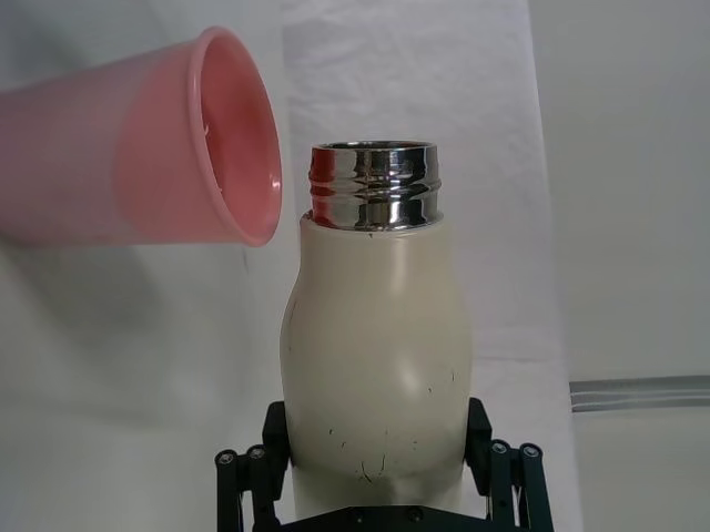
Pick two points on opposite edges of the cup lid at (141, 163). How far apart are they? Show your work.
Actual size ≈ 5.5 cm
Edges: (141, 54), (141, 243)
Size in the image = 243 − 54 = 189 px
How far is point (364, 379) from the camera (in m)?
0.133
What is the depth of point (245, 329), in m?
0.331
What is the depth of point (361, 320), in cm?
13.0
